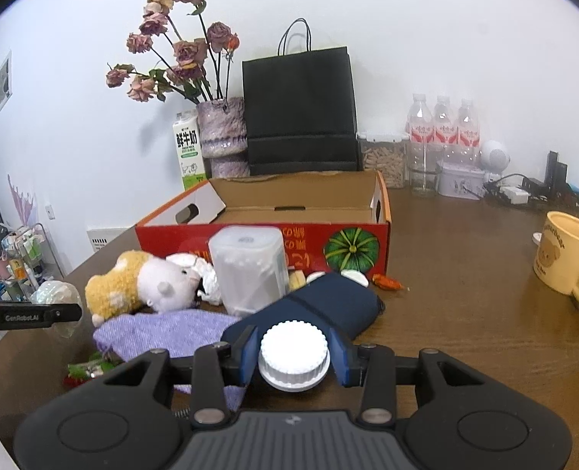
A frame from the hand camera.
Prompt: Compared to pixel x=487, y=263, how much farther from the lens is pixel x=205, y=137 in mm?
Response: 360 millimetres more distance.

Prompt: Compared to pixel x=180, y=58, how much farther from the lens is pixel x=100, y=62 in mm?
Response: 263 millimetres more distance.

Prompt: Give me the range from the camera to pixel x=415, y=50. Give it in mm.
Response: 543 millimetres, roughly.

